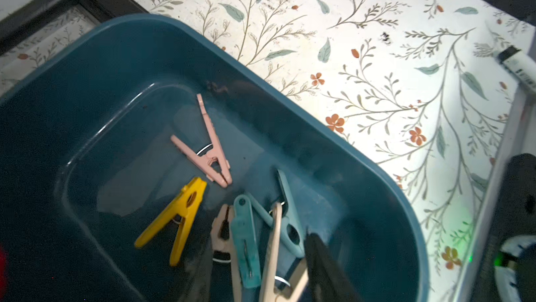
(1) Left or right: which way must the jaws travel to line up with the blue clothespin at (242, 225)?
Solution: left
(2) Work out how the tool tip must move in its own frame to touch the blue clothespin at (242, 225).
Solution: 1.1 centimeters to the left, 4.2 centimeters down and 4.4 centimeters forward
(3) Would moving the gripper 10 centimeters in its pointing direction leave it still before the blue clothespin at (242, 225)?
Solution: No
